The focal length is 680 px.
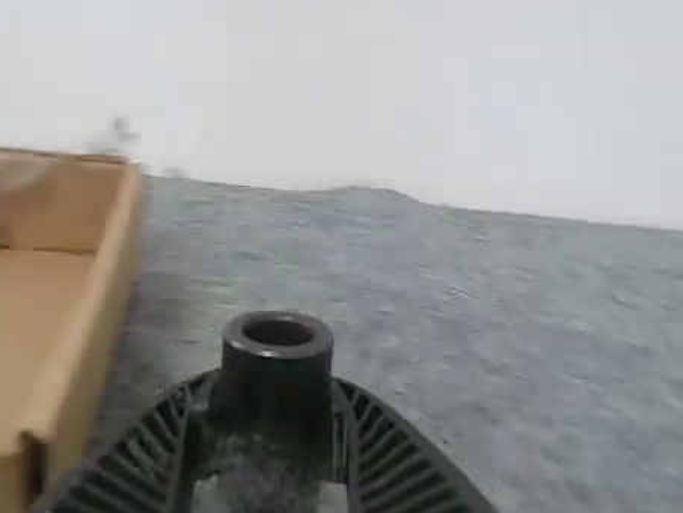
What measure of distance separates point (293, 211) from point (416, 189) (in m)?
0.095

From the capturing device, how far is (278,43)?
36.0cm

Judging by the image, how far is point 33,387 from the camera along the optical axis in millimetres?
189

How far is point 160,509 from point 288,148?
0.312 m

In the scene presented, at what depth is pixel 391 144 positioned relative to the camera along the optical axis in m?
0.394

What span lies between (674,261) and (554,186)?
0.080 meters

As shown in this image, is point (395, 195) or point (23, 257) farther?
point (395, 195)

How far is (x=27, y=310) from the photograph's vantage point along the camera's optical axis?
222 millimetres

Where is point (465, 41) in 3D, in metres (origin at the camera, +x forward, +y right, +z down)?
(0.376, 0.068, -0.118)

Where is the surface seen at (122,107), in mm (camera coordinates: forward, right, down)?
(364, -119, -81)

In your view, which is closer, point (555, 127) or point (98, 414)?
point (98, 414)

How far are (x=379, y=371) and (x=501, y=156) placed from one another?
217 mm

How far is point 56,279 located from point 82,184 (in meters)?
0.037

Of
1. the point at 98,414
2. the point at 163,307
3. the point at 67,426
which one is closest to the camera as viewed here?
the point at 67,426

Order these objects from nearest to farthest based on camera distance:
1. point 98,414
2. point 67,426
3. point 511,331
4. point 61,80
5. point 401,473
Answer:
point 401,473
point 67,426
point 98,414
point 511,331
point 61,80

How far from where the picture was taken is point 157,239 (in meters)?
0.290

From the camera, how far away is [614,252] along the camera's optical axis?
0.398 meters

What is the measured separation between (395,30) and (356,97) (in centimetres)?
4.1

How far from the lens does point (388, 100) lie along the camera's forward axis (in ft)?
1.255

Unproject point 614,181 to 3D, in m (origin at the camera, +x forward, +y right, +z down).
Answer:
(0.427, 0.168, -0.046)

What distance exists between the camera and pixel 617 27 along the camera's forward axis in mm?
387

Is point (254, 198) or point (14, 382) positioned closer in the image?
point (14, 382)

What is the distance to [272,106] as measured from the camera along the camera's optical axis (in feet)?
1.228
